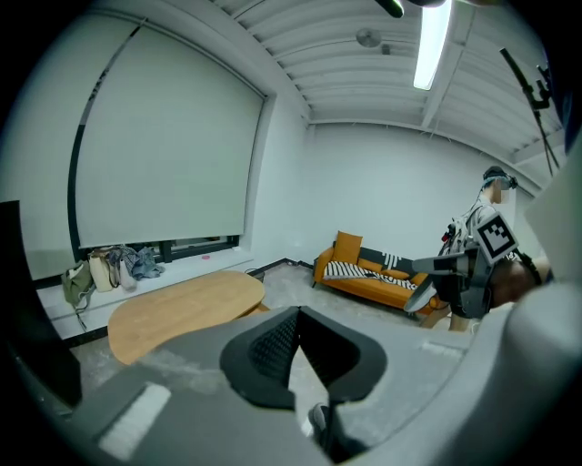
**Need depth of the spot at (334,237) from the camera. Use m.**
The z-distance from the camera to the spot at (334,237) is 2.194 m.

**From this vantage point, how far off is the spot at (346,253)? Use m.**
From where the picture was taken, the spot at (346,253) is about 1.938 m away.

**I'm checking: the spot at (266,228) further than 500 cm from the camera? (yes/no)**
No.

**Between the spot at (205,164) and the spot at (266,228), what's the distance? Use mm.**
The real-world distance between the spot at (205,164) and the spot at (266,228) is approximately 1098 mm.

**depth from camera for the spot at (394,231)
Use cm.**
The range from the camera to the spot at (394,231) is 176.0 cm.

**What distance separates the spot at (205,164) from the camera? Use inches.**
The camera is separated from the spot at (205,164) by 44.1 in.

